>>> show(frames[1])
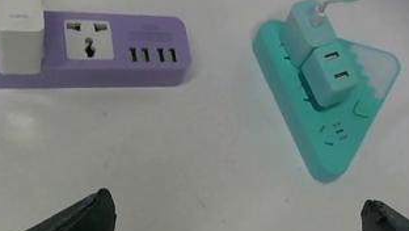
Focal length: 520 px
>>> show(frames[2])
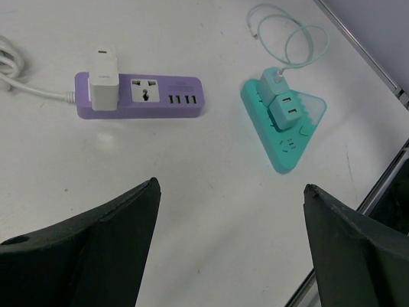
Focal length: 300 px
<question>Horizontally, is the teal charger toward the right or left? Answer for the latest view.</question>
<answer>right</answer>
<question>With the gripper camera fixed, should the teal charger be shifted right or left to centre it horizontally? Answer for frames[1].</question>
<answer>left</answer>
